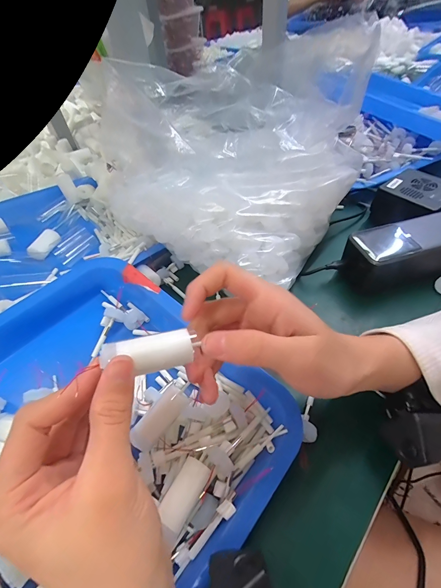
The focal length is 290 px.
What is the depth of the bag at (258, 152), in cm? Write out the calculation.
Endpoints: (104, 157), (362, 157)
True span ~ 31.4 cm
Span in pixels = 362 - 104 = 258 px
Depth = focal length * true span / span in pixels = 290 * 31.4 / 258 = 35.3 cm
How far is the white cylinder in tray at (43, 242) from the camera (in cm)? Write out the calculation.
Endpoints: (56, 231), (31, 257)
True span ~ 4.5 cm
Span in pixels = sqrt((56 - 31)**2 + (257 - 231)**2) = 36 px
Depth = focal length * true span / span in pixels = 290 * 4.5 / 36 = 36.2 cm
